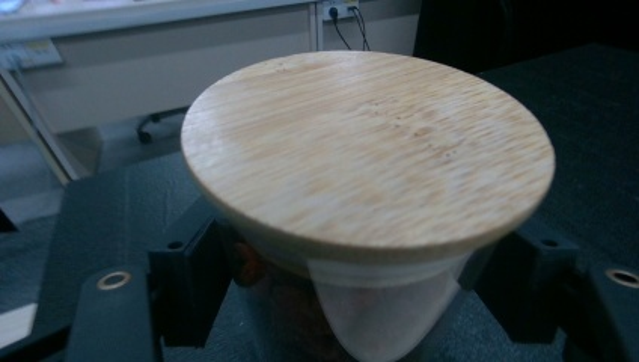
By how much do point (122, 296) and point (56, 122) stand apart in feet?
5.367

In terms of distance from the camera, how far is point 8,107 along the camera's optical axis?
121.2 centimetres

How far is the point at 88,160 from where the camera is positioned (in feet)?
5.192

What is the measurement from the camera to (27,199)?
149.3 centimetres

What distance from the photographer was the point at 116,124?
6.558 feet

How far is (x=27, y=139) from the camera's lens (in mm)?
1297

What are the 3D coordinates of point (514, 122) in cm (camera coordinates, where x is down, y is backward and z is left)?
(-1.4, -7.8, -4.7)

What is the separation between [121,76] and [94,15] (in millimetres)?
220

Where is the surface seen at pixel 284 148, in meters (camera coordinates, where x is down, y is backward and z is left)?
(-0.007, -0.069, 0.008)

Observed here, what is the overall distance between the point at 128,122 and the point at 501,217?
233.9cm

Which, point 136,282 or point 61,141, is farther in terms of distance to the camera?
point 61,141

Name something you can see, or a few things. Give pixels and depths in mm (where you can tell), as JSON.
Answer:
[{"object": "glass jar", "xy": [377, 309]}, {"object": "round wooden lid", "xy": [369, 148], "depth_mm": 70}]

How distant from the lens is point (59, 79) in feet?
4.048

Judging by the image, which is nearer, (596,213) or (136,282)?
(136,282)

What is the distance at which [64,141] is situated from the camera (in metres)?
1.408

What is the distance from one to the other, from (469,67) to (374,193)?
1.373 metres

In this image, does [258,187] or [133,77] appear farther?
[133,77]

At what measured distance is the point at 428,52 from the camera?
4.311ft
